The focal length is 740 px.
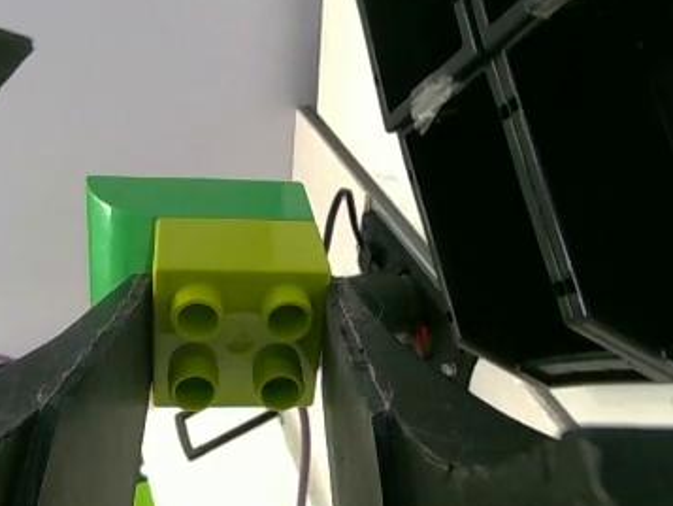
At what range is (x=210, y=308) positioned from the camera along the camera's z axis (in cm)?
13.2

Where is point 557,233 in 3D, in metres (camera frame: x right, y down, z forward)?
(0.100, -0.010, 0.350)

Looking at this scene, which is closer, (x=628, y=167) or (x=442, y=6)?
(x=628, y=167)

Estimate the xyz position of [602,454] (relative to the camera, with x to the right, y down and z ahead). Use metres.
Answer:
(0.012, 0.009, 0.035)

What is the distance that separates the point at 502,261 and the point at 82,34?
481mm

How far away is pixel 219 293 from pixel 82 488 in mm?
48

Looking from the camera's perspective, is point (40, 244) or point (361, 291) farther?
point (40, 244)

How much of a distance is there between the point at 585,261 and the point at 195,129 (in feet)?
1.865

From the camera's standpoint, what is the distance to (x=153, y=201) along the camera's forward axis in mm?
153

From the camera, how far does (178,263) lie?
0.421 ft

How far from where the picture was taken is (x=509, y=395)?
560 millimetres

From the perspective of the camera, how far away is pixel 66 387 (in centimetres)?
8.6

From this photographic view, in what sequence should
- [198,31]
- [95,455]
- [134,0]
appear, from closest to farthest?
[95,455] → [134,0] → [198,31]

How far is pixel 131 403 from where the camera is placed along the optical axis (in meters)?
0.115

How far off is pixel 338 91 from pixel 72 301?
1.397ft

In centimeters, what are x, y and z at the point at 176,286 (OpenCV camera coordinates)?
(-2.8, 0.6, 12.9)

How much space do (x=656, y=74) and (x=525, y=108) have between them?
0.246 ft

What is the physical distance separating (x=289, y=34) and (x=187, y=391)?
70.9 cm

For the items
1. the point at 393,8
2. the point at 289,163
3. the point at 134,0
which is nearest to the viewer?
the point at 393,8

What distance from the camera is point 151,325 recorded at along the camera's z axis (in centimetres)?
13.3

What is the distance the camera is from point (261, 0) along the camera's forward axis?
2.492ft

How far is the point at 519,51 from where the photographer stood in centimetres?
35.4

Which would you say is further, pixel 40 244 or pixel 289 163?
pixel 289 163
